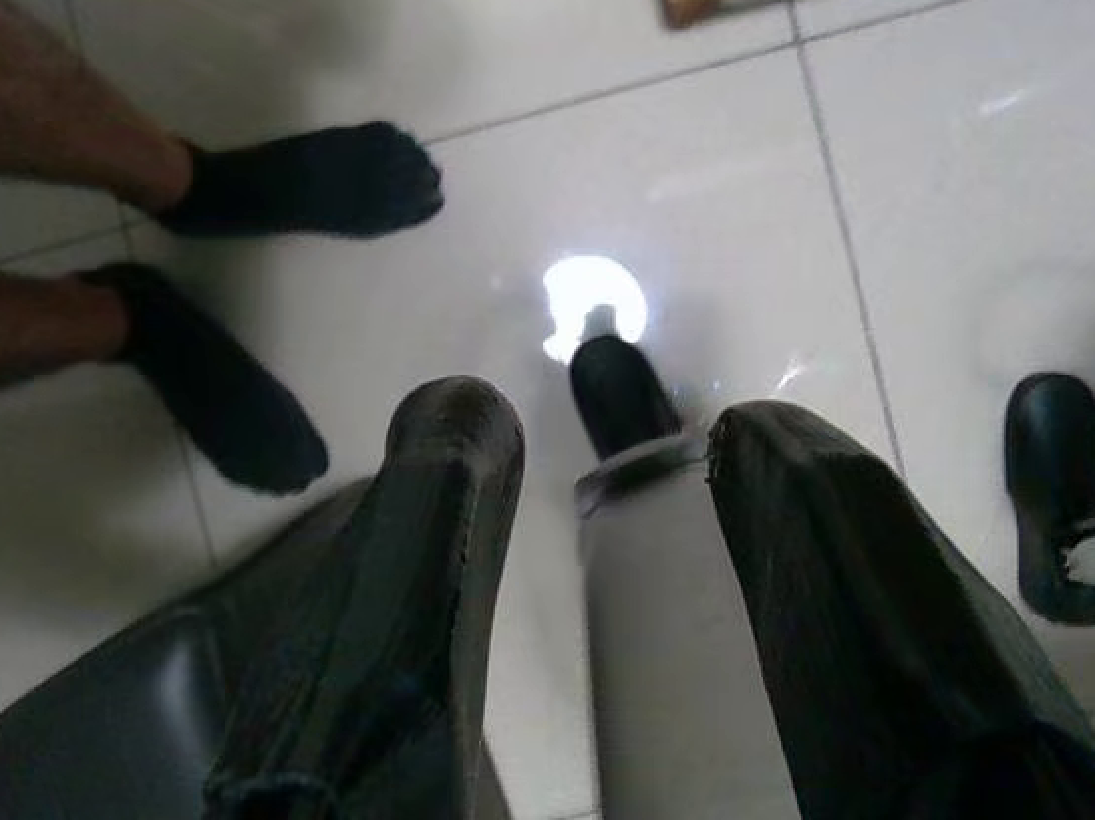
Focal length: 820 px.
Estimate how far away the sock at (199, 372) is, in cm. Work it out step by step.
Physical size ≈ 23.3 cm
Endpoints: (105, 268), (304, 487)
Size in pixels = √((304 - 105)² + (487 - 268)²) = 296 px
Depth = focal length × physical size / size in pixels = 820 × 23.3 / 296 = 64.5 cm
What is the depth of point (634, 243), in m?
0.65
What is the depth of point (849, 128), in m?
0.63
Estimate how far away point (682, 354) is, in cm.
65.8
